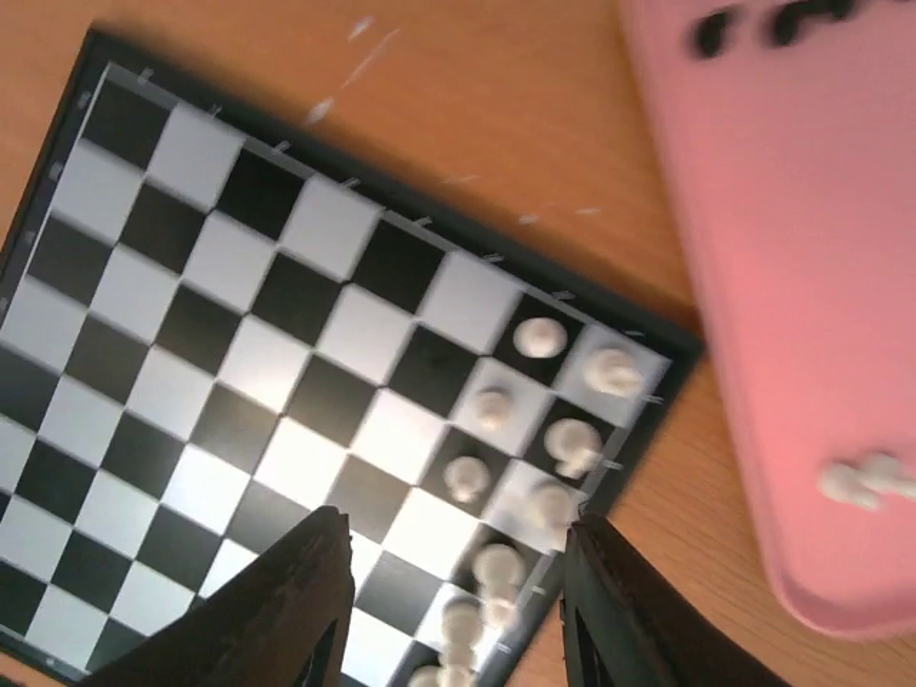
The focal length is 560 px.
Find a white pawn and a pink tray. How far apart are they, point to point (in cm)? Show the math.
White pawn: at (611, 372), depth ~ 22.4 cm
Pink tray: at (787, 143), depth ~ 22.4 cm
Offset across the image ~ 11.7 cm
Depth offset = 22.4 - 22.4 = 0.0 cm
Distance = sqrt(offset across the image**2 + depth offset**2) = sqrt(11.7**2 + 0.0**2) = 11.7 cm
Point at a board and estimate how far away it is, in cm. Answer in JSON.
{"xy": [255, 335], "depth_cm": 23.5}
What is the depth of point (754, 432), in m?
0.24
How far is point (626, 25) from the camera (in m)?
0.23
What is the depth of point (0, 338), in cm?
24.5
